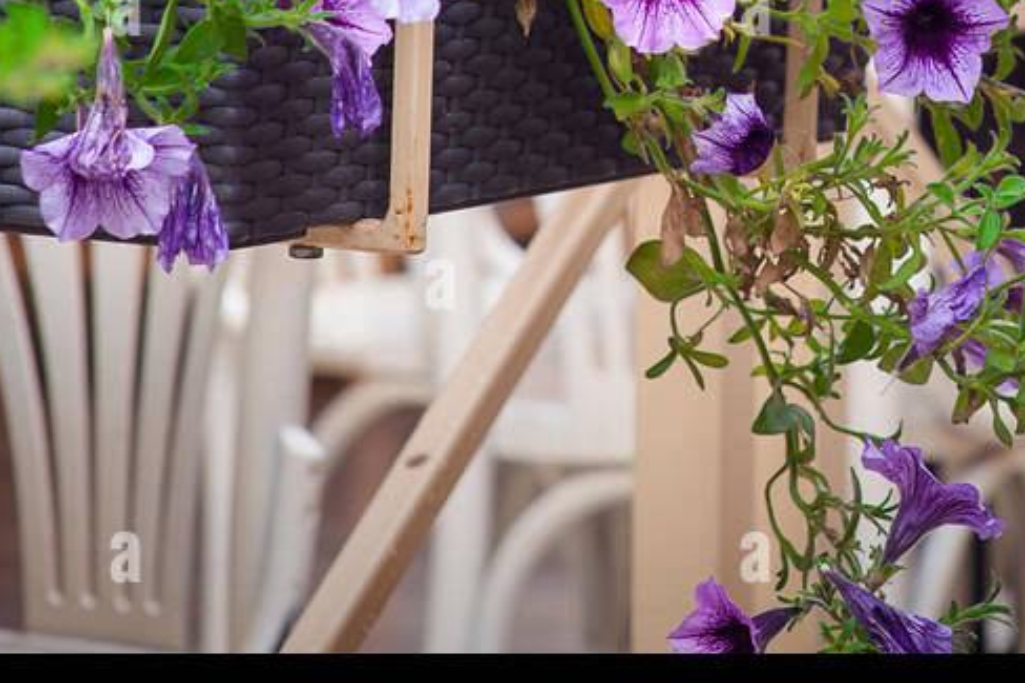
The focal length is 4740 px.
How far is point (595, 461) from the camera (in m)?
3.138
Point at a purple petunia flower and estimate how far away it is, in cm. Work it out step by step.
Pixel: (108, 167)
Edge pixels: (66, 240), (124, 70)
Apparent size = √((124 − 66)² + (240 − 70)²) = 180 px
True size ≈ 6.3 cm
Depth = focal length × true size / apparent size = 4740 × 6.3 / 180 = 165.9 cm
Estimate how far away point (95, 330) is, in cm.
275.0
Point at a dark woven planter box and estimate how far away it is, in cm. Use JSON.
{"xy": [284, 78], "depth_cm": 175.6}
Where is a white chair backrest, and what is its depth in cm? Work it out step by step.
Pixel: (148, 440)
Edge pixels: (89, 242), (208, 642)
Apparent size = √((208 − 89)² + (642 − 242)²) = 417 px
True size ≈ 23.7 cm
Depth = focal length × true size / apparent size = 4740 × 23.7 / 417 = 269.4 cm
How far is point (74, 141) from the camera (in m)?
1.671
